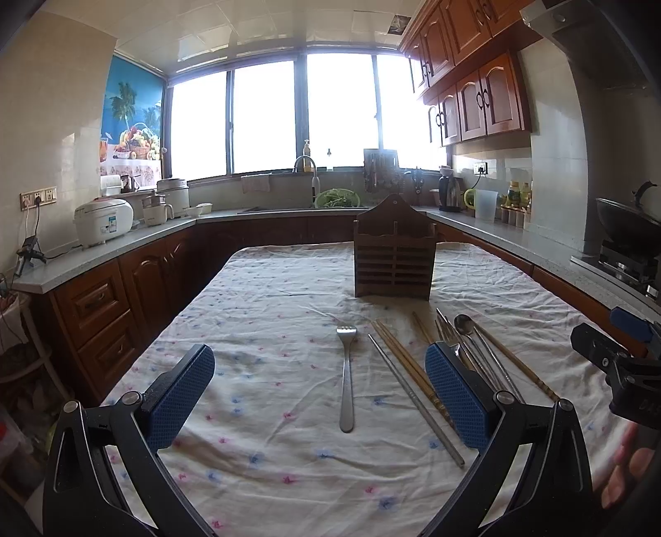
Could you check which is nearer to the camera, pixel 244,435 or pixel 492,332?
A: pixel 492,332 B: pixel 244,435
B
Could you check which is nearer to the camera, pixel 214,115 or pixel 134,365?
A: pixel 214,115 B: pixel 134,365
B
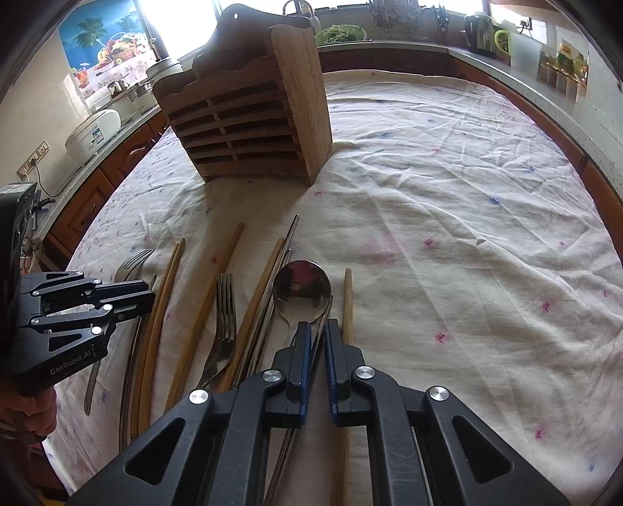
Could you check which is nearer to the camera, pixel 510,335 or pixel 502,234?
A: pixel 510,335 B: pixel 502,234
A
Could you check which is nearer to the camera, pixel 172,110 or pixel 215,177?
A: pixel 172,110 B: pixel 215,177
A
